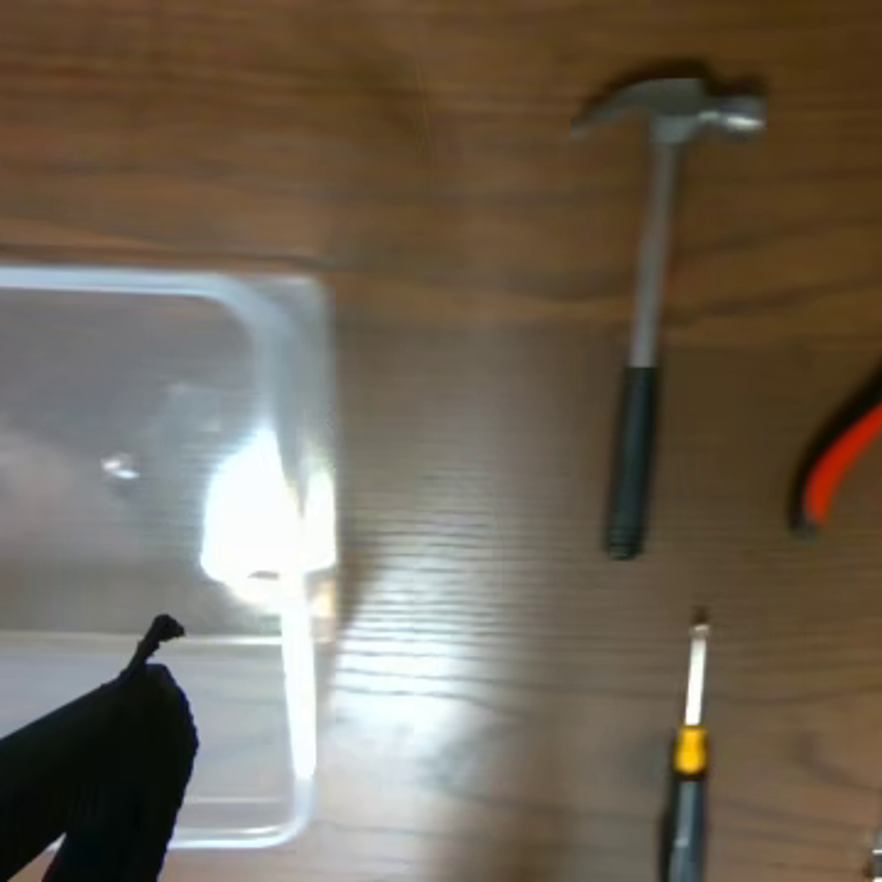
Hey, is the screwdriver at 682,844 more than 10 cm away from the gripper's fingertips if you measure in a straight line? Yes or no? yes
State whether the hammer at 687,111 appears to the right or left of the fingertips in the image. right
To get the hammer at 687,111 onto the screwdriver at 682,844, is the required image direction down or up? down
